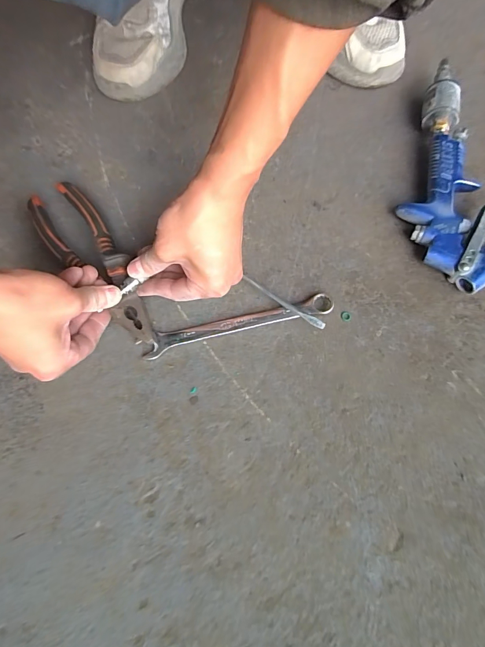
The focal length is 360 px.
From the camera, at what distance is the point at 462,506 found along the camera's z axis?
0.940 feet

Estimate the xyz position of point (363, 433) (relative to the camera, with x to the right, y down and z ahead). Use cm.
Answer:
(10.2, 9.3, 30.5)

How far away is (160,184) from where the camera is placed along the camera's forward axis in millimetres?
400

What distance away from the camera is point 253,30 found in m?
0.213

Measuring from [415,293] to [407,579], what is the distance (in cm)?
23.9

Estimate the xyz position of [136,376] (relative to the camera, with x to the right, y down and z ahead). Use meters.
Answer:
(-0.095, 0.048, 0.324)

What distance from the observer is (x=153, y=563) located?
27.5cm

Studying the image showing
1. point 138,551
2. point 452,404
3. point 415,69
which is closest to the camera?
point 138,551

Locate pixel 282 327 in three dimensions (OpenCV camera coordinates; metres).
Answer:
(0.037, 0.004, 0.338)

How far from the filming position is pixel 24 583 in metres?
0.272

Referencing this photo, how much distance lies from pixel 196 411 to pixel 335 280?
0.182 meters

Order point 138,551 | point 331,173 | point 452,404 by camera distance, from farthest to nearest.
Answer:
point 331,173 > point 452,404 > point 138,551

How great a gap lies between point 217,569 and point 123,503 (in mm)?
89

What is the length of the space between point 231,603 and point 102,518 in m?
0.117

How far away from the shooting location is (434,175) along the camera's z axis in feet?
1.220

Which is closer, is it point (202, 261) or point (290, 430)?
point (202, 261)

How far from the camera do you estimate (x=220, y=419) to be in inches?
12.27

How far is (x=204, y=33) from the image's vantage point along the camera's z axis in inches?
18.80

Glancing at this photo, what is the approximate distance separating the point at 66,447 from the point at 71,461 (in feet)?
0.042

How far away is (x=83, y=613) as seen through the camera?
0.264 meters

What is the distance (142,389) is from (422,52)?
1.740 feet

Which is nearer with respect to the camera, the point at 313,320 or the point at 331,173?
the point at 313,320
